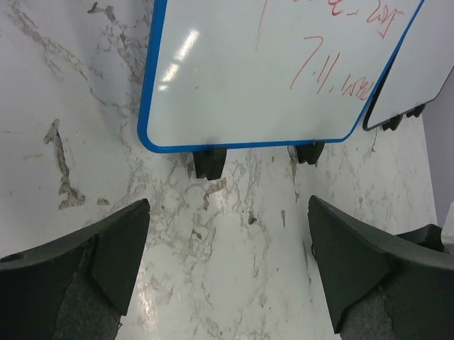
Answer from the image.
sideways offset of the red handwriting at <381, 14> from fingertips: right by 154 mm
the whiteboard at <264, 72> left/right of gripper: right
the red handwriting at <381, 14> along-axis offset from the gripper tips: 216 mm
